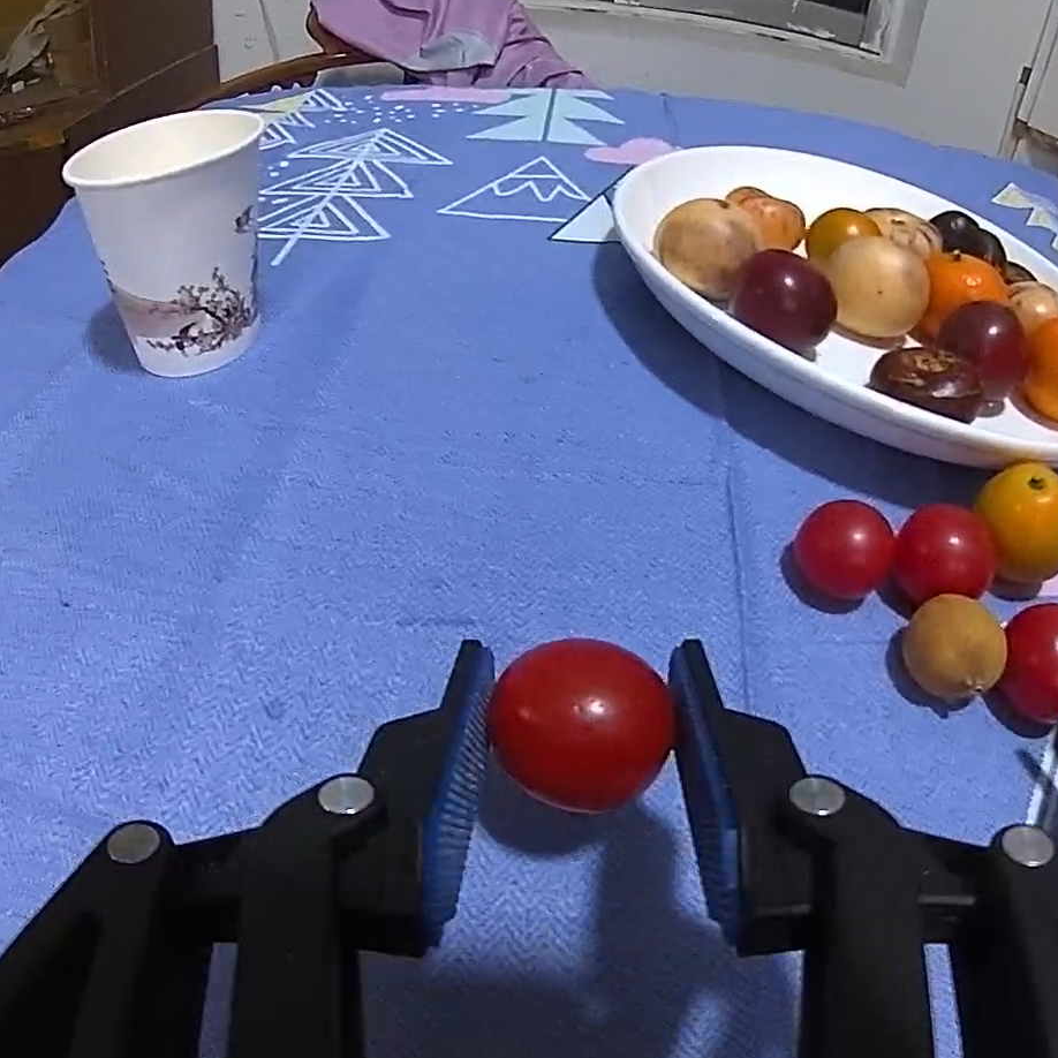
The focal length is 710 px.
Q: What does the red tomato measure across (millimeters)?
A: Maybe 28 millimeters.
Q: What's the range from the camera to the paper cup (millimeters)?
A: Looks like 193 millimeters.
Q: dist the paper cup near x=175, y=255 to the red tomato near x=581, y=722 (millimeters)?
A: That's roughly 194 millimeters.
Q: Give me the range from the camera to the red tomato. In millimeters, please.
A: Close to 99 millimeters.
